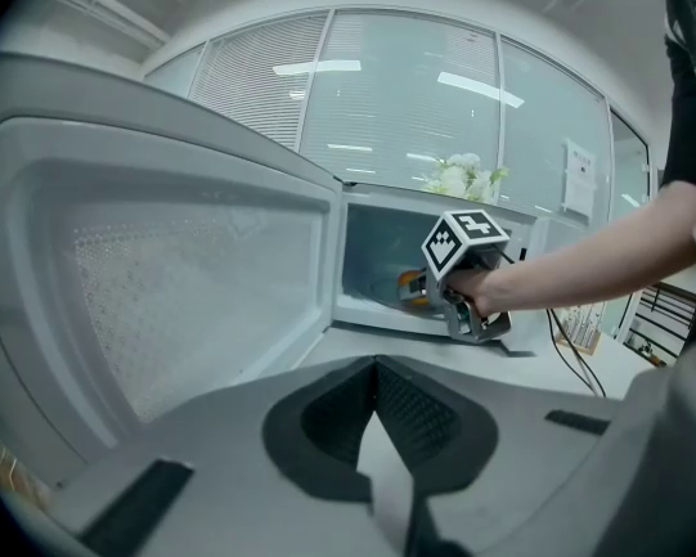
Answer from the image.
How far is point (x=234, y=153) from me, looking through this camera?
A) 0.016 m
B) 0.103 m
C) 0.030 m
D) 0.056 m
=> B)
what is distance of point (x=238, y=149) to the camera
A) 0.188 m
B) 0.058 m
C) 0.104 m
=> C)
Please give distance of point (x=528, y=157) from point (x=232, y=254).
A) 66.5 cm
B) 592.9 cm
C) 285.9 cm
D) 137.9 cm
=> D)
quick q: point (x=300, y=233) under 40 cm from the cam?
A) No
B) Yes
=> B)
